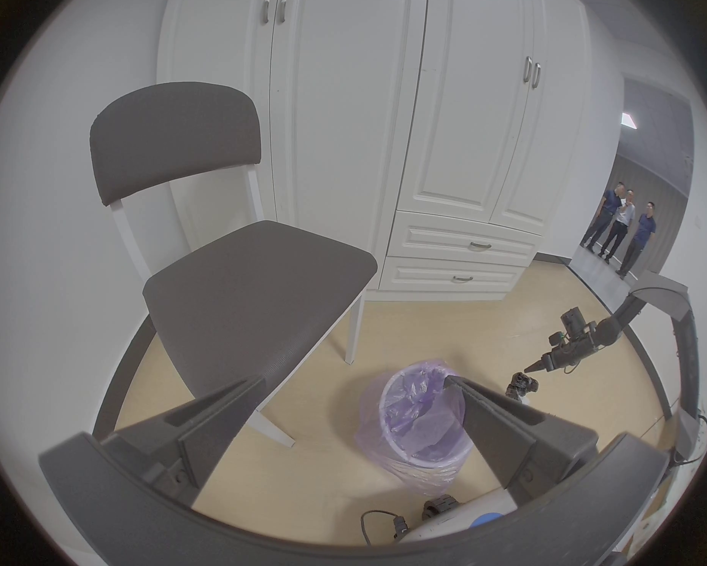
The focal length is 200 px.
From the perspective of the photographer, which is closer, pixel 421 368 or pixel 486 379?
pixel 421 368

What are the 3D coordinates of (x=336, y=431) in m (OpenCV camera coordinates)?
(-0.050, 0.435, 0.494)

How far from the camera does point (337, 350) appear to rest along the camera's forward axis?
2.339 ft

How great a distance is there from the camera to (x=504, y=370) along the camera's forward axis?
0.662 m

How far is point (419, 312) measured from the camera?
90.1 cm

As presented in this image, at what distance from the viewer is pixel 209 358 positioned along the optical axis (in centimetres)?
19.9

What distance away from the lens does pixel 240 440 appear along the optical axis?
16.85 inches

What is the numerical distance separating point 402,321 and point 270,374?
72.0 centimetres

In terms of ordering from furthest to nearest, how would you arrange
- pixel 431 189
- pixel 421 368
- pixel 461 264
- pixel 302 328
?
pixel 461 264
pixel 431 189
pixel 421 368
pixel 302 328

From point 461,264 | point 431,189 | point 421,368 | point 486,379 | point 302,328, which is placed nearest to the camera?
point 302,328

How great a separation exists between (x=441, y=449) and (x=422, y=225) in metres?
0.662

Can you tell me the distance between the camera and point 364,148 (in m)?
0.502

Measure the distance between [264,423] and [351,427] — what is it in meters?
0.350

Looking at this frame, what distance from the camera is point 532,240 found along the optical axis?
2.383 ft

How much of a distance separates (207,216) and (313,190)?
396 mm

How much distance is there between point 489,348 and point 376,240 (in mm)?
698

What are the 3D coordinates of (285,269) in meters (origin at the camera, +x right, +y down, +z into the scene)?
(-0.124, -0.025, 0.347)

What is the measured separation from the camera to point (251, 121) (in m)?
0.362

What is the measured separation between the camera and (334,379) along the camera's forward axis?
62.5cm

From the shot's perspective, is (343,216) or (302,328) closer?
(302,328)

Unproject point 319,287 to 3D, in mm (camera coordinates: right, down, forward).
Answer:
(-56, 7, 317)

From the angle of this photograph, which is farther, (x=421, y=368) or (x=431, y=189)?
(x=431, y=189)

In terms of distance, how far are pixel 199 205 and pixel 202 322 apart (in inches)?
21.89
